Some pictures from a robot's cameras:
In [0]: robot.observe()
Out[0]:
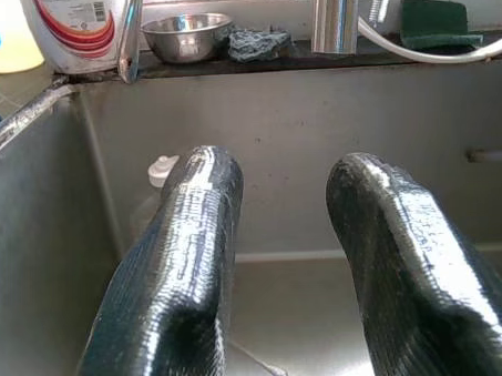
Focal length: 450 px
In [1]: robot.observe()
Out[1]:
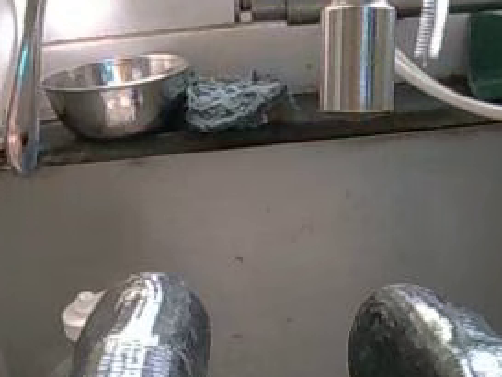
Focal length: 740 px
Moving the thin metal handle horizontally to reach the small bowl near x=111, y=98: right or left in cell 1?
Right.

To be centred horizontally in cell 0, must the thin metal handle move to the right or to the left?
Right.

